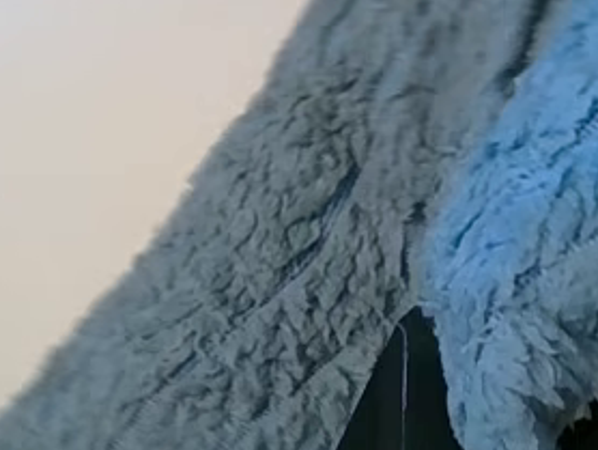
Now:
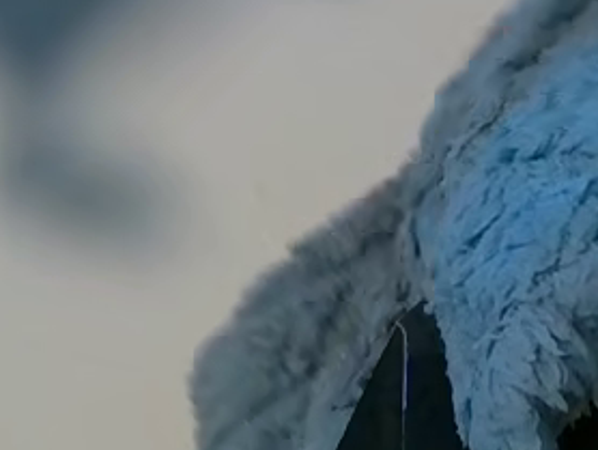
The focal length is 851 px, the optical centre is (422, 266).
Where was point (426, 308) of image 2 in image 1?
on the gripper
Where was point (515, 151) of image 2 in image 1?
moved
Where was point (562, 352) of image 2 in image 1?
moved
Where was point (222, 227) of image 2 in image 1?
out of view
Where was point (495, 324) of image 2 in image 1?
moved
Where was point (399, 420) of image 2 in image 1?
on the gripper
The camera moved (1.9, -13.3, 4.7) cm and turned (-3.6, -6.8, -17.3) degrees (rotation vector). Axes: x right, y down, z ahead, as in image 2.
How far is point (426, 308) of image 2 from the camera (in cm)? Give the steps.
In image 1: it moves with the camera, so can't triangulate
Depth ≈ 11.5 cm
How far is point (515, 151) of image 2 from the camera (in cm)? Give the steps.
In image 1: it moved, so can't triangulate
Depth ≈ 11.1 cm
